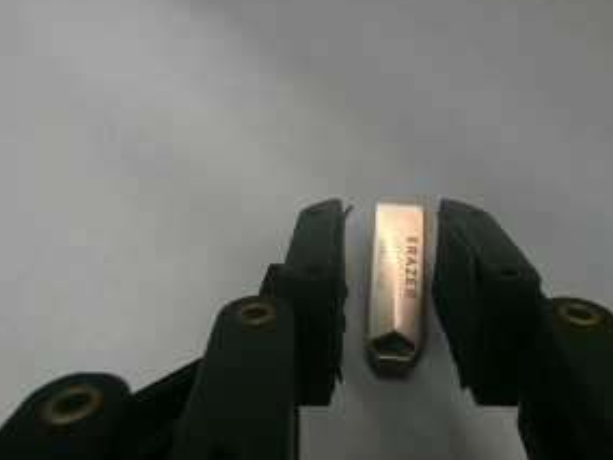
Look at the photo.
How far away from the viewer does the spot at x=426, y=119 sit? -> 12.9 centimetres.
Estimate the distance from the camera to the spot at x=55, y=258. -> 11.9 centimetres.
What's the camera depth reading for the spot at x=432, y=439? -> 9.3 centimetres.
Of the spot at x=178, y=415 and the spot at x=16, y=385, which one is farther from the camera? -> The spot at x=16, y=385.
What's the distance to the spot at x=445, y=184 from the camera position? -> 11.9 centimetres.
Looking at this photo, what's the depth of the spot at x=363, y=398? -> 9.8 centimetres.
